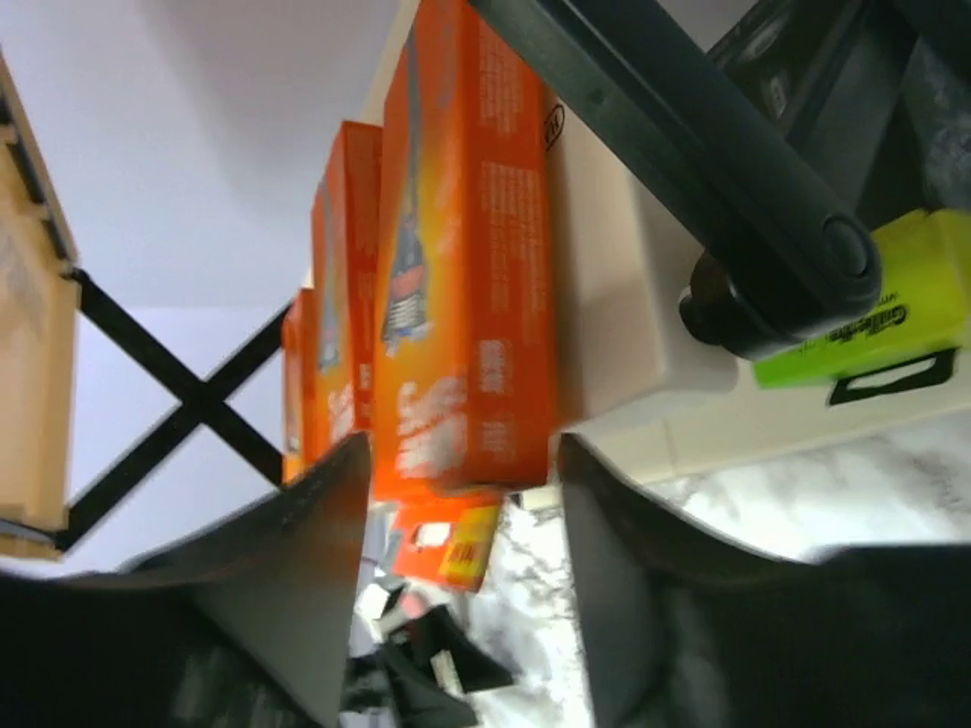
To be level with the orange pack at 463,317, the gripper must still advance 2.5cm.
